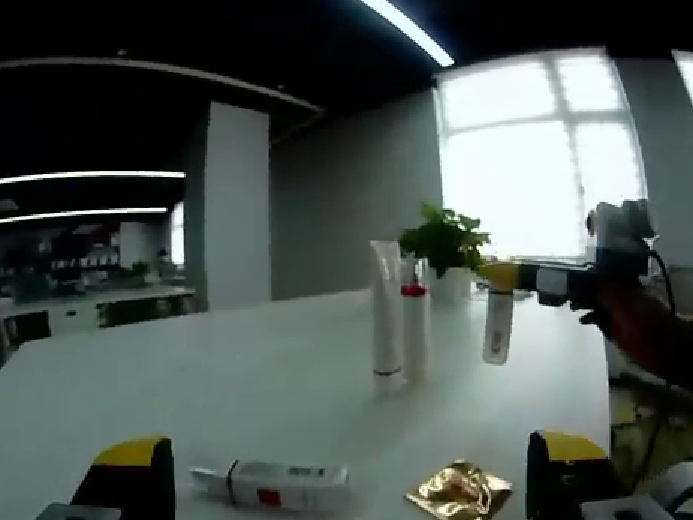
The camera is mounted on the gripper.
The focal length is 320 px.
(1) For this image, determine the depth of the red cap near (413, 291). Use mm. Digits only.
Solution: 399
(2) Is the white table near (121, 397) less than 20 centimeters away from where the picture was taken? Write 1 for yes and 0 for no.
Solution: 0
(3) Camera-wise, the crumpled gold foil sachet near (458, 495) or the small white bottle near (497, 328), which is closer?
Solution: crumpled gold foil sachet
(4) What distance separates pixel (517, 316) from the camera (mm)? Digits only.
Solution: 801
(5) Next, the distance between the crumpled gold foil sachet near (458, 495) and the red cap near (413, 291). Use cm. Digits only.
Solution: 26.2
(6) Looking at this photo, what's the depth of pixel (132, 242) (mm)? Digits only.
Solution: 4173
